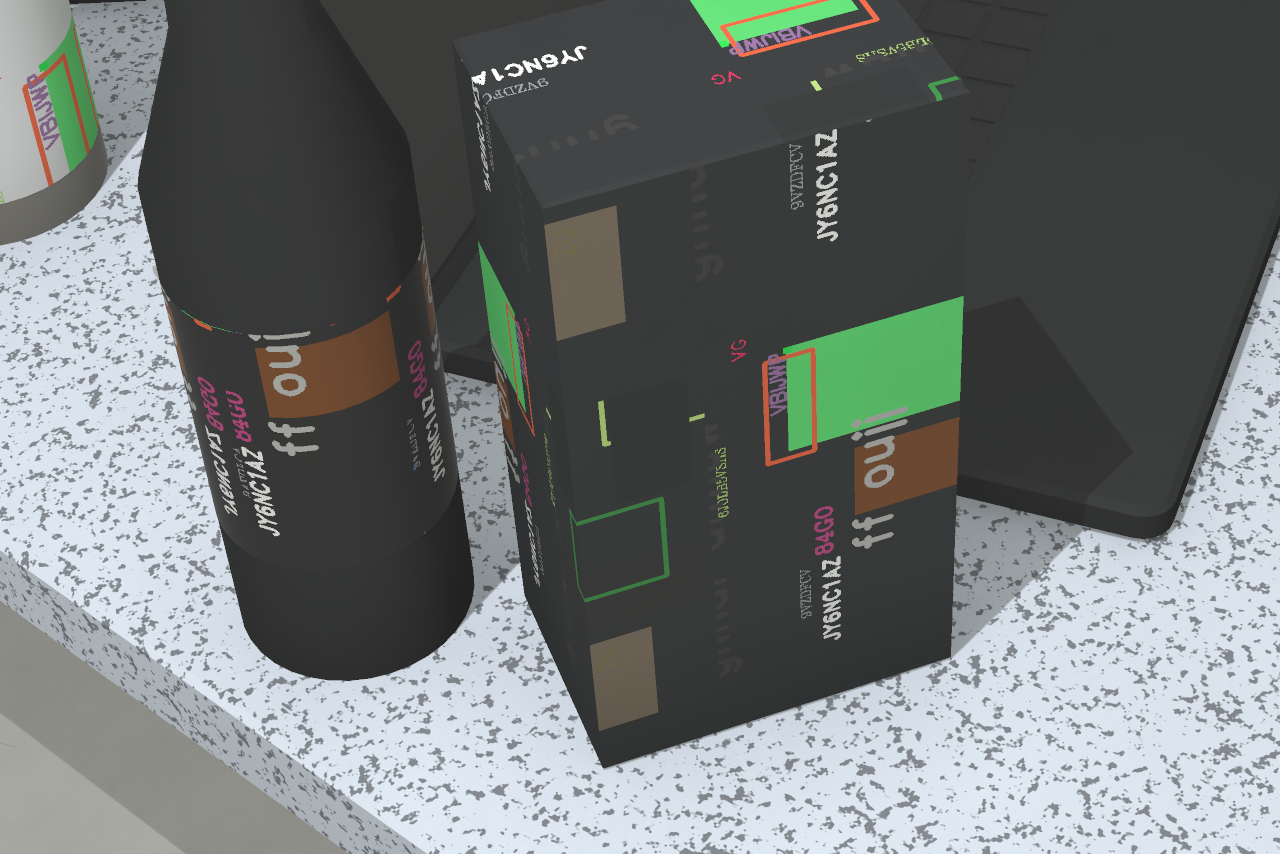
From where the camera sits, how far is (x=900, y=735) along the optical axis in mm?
629

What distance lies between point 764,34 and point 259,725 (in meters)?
0.219

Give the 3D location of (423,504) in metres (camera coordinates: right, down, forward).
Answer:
(-0.051, 0.018, 0.625)

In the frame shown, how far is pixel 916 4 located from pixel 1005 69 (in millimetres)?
43

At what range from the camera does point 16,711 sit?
5.354 ft

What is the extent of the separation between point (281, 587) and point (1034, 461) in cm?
19.5

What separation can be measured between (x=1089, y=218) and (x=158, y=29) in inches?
12.38

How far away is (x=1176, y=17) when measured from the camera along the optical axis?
2.660 ft

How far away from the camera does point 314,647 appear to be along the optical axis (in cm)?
64.4

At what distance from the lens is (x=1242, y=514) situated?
0.675 metres

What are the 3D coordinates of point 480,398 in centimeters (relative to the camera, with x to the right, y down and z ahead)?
(-4.4, -0.8, 72.3)

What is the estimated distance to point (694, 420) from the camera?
0.560 metres

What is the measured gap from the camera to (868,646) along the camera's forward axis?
0.631m

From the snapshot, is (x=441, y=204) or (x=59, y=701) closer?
(x=441, y=204)

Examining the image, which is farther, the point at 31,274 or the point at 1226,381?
the point at 31,274

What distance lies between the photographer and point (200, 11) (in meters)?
0.532

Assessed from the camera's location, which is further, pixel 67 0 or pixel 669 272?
pixel 67 0
